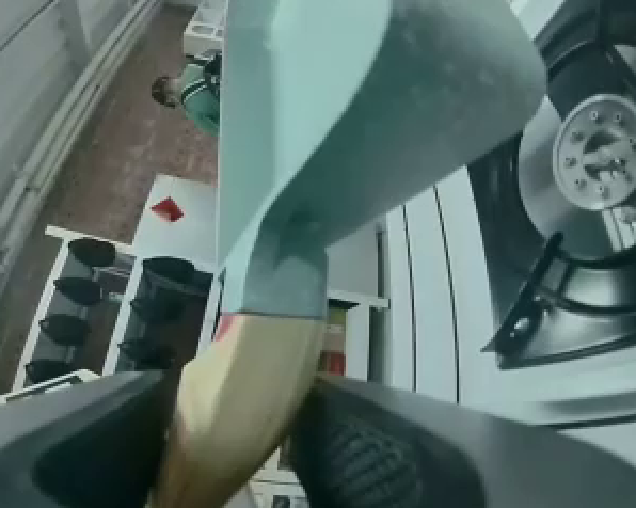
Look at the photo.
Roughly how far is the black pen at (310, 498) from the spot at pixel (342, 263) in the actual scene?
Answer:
black pen not found
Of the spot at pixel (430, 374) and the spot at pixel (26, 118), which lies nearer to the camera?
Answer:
the spot at pixel (430, 374)
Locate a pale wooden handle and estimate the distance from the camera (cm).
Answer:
(240, 402), 8 cm
